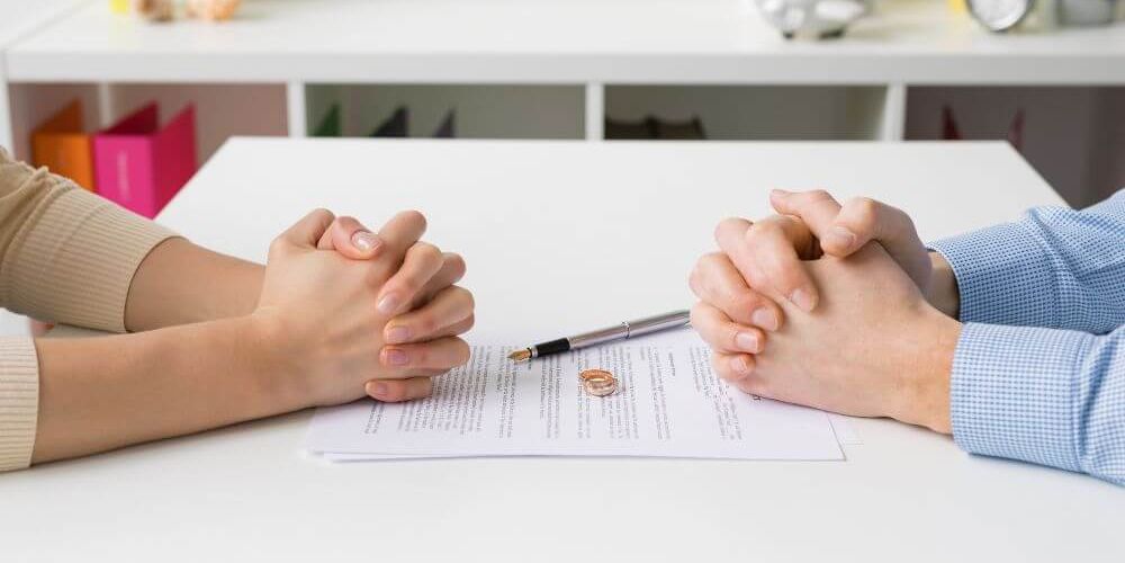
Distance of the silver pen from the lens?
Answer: About 1.26 m
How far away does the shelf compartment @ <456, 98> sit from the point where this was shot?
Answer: About 2.57 m
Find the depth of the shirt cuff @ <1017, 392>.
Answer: About 1.16 m
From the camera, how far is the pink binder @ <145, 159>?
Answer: About 2.18 m
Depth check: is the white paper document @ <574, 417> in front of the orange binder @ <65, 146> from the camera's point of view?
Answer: Yep
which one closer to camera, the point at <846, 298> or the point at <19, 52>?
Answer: The point at <846, 298>
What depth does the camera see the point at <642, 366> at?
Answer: About 1.23 m
